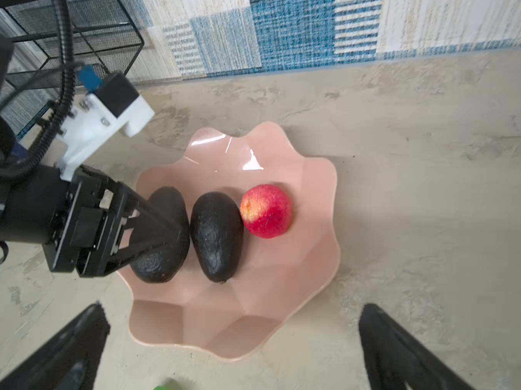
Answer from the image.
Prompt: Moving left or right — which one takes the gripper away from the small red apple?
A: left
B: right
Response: A

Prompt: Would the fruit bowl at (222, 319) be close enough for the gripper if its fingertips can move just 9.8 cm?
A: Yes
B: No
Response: B

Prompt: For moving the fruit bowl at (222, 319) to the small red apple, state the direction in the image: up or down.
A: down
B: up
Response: B

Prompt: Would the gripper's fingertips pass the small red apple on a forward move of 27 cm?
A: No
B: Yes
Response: B

